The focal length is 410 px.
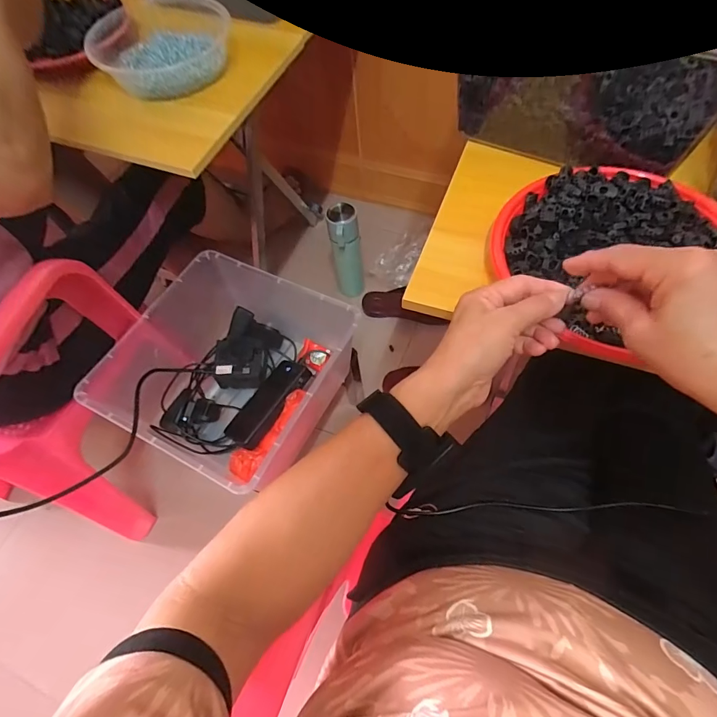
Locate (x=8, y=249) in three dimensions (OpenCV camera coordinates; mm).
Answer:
(-461, -141, 566)

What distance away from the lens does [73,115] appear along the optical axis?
0.588m

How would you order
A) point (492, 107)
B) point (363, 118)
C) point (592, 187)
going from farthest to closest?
point (363, 118) > point (492, 107) > point (592, 187)

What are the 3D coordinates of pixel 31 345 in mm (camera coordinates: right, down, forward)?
(-399, -14, 520)

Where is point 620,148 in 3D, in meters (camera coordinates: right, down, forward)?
(0.287, -0.227, 0.451)

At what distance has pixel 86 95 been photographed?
24.15 inches

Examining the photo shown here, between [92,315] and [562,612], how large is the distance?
2.145ft

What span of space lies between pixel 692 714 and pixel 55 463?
790mm

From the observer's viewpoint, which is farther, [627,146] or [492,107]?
[492,107]

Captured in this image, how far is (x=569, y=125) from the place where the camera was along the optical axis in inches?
18.36

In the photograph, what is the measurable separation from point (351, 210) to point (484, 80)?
457mm

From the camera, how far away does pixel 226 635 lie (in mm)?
242

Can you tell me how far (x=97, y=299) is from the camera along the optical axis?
23.42 inches

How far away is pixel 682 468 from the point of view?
1.316 ft

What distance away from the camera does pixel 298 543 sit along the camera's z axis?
261 mm

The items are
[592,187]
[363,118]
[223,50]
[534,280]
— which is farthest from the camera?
[363,118]

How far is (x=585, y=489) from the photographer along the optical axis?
1.295 feet

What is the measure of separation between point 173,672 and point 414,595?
0.176 metres

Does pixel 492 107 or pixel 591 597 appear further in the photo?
pixel 492 107

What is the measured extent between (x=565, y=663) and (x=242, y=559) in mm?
206

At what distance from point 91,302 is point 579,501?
65.6 cm

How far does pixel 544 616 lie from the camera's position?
0.837 ft

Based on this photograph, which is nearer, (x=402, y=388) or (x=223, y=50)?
(x=402, y=388)
